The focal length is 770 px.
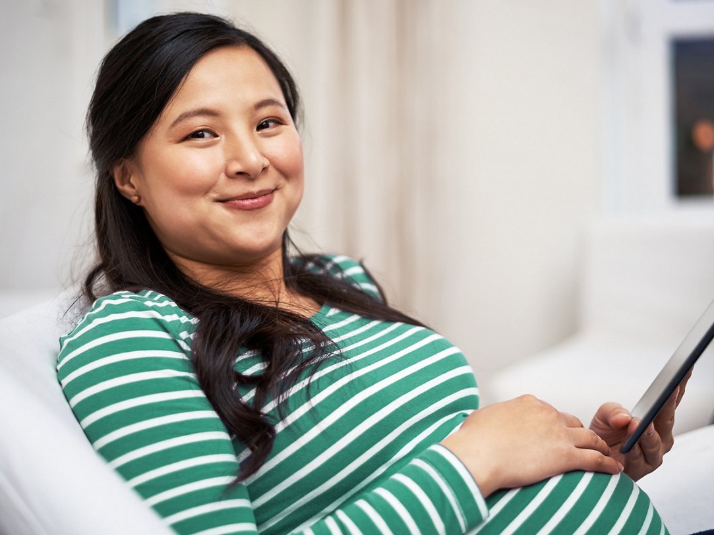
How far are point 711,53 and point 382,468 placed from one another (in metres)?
2.59

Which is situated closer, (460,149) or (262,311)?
(262,311)

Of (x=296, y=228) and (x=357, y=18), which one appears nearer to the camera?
(x=296, y=228)

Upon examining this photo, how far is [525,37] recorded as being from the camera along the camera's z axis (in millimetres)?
2870

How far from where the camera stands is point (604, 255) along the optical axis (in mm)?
2597

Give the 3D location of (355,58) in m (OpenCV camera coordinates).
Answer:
(-0.01, -0.77, 2.83)

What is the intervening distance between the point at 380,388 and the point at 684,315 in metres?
1.92

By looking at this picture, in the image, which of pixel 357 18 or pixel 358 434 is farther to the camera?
pixel 357 18

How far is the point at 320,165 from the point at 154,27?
1945 millimetres

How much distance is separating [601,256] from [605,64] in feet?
2.59

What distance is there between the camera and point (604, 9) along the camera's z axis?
9.34ft

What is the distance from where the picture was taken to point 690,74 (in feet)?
9.38

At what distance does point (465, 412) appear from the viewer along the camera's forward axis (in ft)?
3.03

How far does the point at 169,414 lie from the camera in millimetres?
695

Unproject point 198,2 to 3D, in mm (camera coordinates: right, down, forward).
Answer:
(-549, -922, 2685)

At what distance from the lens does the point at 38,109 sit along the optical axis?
2616mm

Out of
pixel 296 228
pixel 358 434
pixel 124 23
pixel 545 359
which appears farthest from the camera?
pixel 124 23

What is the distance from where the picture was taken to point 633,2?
2.84m

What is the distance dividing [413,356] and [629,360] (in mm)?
1508

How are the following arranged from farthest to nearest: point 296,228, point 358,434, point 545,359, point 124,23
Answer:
point 124,23, point 545,359, point 296,228, point 358,434

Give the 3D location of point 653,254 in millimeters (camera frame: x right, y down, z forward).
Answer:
(983, -43, 2518)

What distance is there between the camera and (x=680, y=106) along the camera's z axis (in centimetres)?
288

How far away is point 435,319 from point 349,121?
813mm
